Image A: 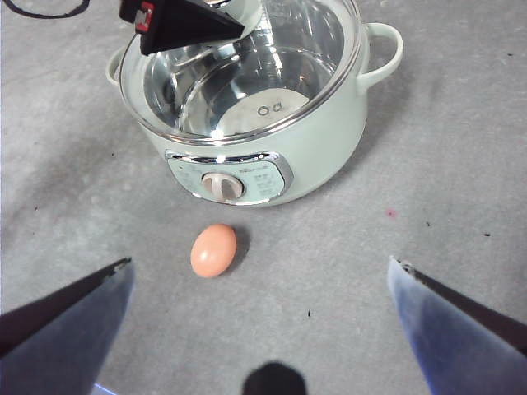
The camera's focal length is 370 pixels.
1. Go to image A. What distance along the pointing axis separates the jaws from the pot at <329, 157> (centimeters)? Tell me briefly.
Close to 23.8 centimeters.
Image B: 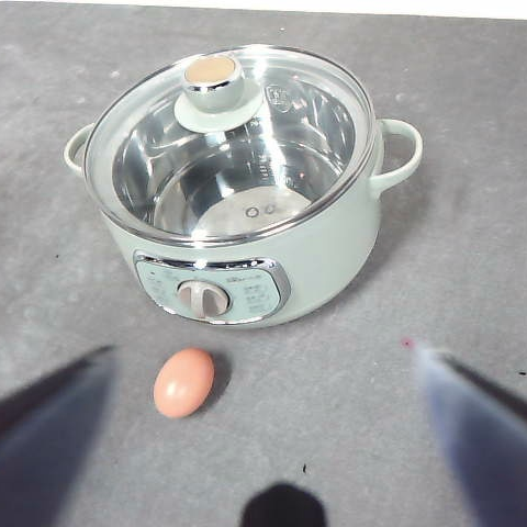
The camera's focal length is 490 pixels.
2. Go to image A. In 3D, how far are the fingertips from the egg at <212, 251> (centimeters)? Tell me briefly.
It's 24.6 centimeters.
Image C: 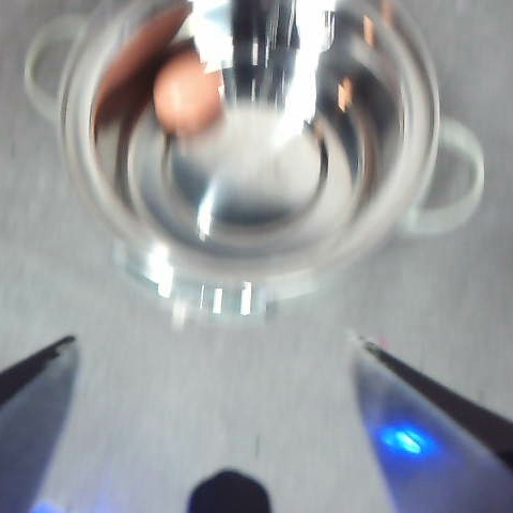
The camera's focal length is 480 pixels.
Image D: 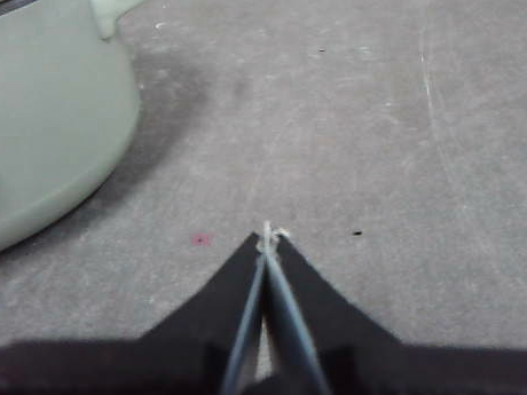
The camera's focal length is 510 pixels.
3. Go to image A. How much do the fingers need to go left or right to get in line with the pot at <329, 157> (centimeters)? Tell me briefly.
That's 5.9 centimeters to the right.
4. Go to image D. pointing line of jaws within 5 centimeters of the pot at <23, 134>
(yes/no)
no
